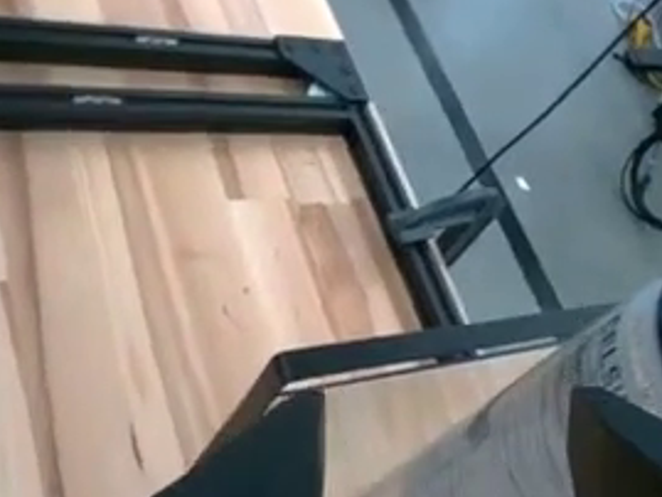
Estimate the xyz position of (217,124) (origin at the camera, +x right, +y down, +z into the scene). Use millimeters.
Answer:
(-75, -83, 546)

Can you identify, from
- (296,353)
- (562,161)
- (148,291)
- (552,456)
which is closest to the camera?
(552,456)

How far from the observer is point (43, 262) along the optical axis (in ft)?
1.465

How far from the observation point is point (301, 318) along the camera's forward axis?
493mm

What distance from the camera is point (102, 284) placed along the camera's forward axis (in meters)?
0.453

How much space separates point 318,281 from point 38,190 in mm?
175

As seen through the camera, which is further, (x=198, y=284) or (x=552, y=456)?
(x=198, y=284)

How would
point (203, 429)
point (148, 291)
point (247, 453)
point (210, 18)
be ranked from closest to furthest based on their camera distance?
point (247, 453) < point (203, 429) < point (148, 291) < point (210, 18)

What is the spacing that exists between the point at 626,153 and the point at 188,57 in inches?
78.19

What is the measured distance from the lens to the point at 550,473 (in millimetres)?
176

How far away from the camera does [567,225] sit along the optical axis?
1.994m

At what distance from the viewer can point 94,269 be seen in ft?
1.499

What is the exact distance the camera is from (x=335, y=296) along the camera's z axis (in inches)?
20.21

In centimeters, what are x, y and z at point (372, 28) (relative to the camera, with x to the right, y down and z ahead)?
(11.5, -57.9, 212.3)

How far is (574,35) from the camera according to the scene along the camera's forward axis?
2554 millimetres

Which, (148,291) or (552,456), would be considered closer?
(552,456)

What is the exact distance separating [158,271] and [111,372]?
7.1 cm

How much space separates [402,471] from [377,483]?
0.019 m

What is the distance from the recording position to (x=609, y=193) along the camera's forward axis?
2152 mm

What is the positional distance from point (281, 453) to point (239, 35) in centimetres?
53.5

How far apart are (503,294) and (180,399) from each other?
140.9cm

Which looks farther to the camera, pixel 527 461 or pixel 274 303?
pixel 274 303

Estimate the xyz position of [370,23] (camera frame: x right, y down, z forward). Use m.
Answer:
(0.109, -0.592, 2.125)
